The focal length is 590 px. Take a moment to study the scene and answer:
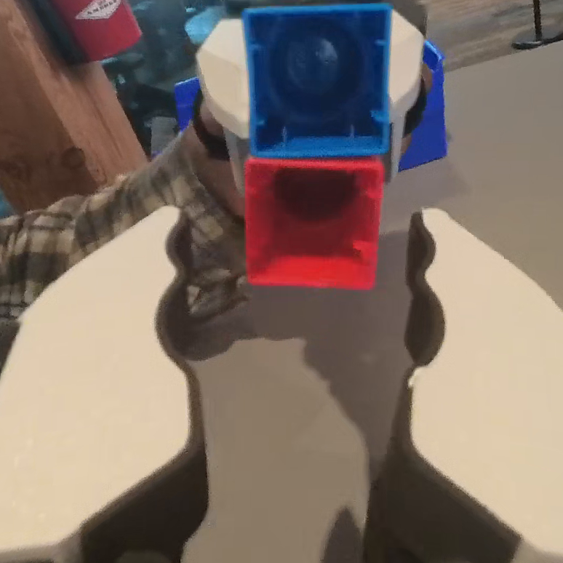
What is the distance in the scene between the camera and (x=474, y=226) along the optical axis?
1.547 feet

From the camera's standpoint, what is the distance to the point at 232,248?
1.269 ft

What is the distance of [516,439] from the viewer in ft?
0.242

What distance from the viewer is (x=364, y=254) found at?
143mm

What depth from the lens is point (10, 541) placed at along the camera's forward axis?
0.064m

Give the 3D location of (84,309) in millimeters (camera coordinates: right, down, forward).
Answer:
(-31, 4, 96)

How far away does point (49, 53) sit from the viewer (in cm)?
82.4

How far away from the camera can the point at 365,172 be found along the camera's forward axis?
138mm

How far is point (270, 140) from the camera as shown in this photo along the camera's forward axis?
147 millimetres

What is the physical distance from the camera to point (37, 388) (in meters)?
0.082
